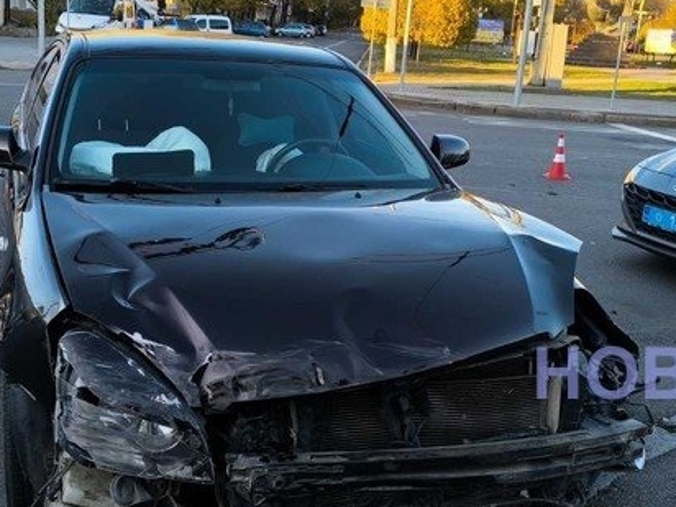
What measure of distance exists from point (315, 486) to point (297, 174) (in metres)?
1.87

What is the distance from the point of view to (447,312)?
269 cm

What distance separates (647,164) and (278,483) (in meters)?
5.60

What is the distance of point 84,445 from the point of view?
7.58 feet

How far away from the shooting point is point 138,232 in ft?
9.98

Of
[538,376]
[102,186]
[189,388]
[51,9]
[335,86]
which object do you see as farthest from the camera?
[51,9]

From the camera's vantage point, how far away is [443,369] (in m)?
2.56

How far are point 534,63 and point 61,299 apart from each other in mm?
30105

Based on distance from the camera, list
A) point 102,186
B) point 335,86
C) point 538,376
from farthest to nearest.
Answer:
1. point 335,86
2. point 102,186
3. point 538,376

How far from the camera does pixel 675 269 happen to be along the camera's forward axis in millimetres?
7479

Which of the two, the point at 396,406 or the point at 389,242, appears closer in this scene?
the point at 396,406

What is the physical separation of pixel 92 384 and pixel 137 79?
7.10 feet

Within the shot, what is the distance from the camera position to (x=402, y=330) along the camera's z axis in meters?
2.57

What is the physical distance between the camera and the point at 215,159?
155 inches

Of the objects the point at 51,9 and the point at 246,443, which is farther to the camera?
the point at 51,9

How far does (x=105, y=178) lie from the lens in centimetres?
364

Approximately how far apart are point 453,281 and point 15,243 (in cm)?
159

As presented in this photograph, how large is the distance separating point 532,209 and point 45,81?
238 inches

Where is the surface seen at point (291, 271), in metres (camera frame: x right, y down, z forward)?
(-0.14, 0.06, 2.75)

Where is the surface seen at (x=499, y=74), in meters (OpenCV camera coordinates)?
(6.52, -7.20, 37.43)

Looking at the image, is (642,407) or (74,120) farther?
(74,120)

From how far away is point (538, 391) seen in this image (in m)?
2.80

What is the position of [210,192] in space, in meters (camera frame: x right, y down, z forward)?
(-0.51, -0.24, 3.64)
